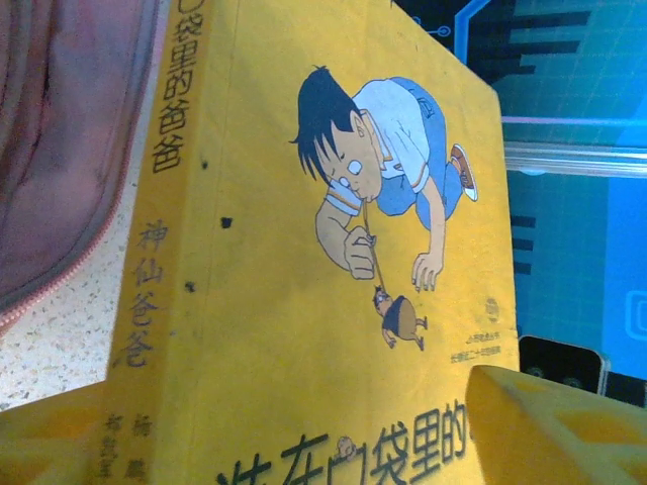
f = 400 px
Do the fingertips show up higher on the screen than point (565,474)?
Yes.
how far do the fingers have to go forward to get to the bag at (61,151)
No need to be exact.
Counting only the direction the gripper points, the bag at (61,151) is ahead of the jaw tips by 0.07 m.
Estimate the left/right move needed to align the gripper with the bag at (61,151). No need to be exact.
The left-right offset of the bag at (61,151) with respect to the end effector is 0.10 m left.
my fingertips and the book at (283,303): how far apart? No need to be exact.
Measured at the fingertips, my distance to the book at (283,303) is 0.03 m.
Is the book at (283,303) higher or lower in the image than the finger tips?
In the image, the book at (283,303) appears higher than the finger tips.
